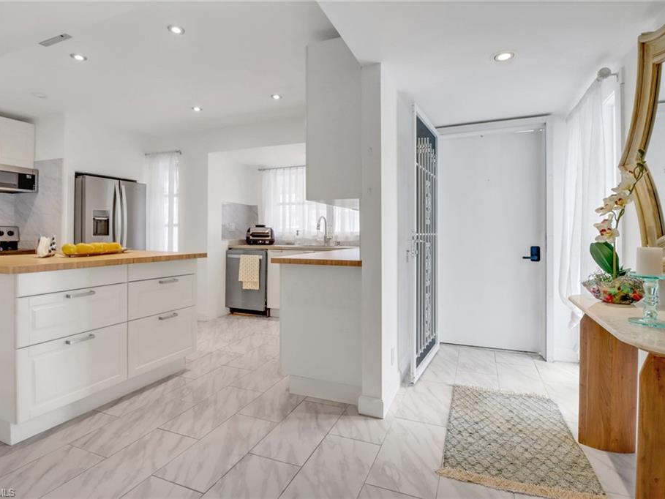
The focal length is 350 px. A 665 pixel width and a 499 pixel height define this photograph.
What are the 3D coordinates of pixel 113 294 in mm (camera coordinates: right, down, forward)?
(-1397, 287, 2291)

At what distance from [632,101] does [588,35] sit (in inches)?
18.6

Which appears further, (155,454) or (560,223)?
(560,223)

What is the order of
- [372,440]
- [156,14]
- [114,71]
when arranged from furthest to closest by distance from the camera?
[114,71]
[156,14]
[372,440]

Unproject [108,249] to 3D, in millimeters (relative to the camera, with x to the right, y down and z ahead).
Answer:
(-1635, -3, 2619)

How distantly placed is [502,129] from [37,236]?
5398mm

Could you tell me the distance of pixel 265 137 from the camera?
4361 mm

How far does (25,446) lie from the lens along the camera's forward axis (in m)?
1.84

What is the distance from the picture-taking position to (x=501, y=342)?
11.3 ft

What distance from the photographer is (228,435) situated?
1.94 metres

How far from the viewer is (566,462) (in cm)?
171

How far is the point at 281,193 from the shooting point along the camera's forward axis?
5.45 meters

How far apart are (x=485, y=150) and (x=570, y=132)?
70cm

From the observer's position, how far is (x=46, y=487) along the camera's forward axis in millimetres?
1531

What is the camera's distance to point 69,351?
6.67 feet

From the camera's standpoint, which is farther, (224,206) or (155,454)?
(224,206)

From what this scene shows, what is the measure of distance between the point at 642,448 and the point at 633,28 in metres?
1.98

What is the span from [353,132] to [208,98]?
2.13m

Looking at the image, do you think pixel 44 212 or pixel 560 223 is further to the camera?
pixel 44 212

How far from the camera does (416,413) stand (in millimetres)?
2209

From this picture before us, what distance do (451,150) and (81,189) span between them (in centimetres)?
423

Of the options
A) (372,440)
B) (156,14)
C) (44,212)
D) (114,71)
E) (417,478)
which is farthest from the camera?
(44,212)

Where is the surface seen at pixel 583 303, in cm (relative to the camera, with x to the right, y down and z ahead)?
(132, 28, 184)
